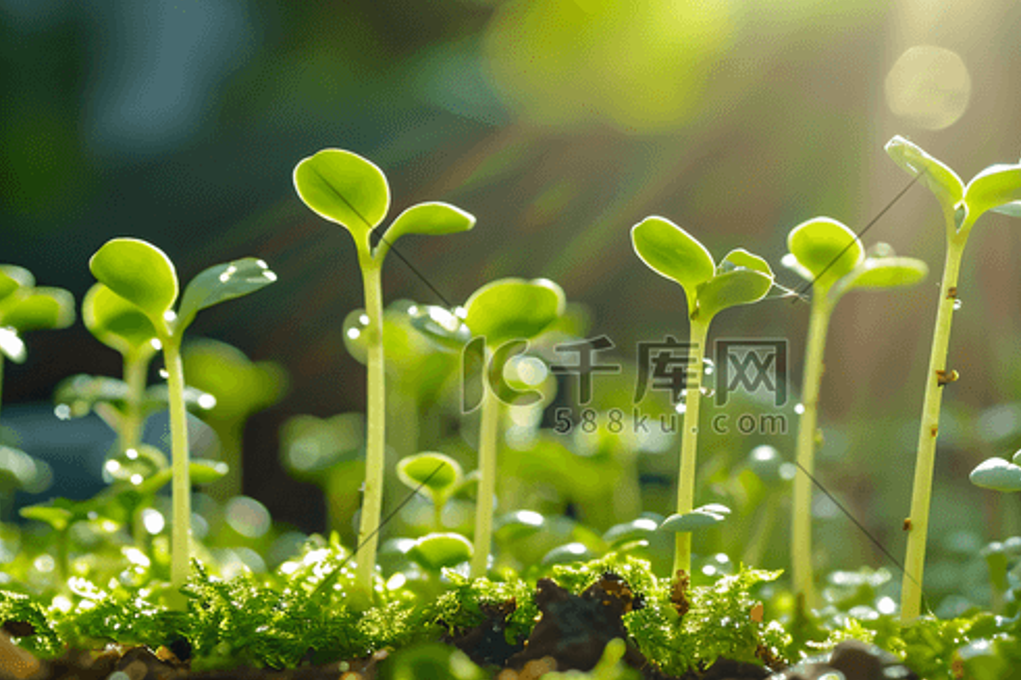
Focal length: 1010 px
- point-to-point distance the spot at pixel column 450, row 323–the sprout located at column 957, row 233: 2.2in.
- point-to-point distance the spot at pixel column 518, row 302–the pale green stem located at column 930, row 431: 1.9in.
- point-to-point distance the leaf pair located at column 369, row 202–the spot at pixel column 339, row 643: 1.9in.
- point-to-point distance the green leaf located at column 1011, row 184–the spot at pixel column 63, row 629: 4.3in.
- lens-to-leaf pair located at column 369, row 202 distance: 4.3in.
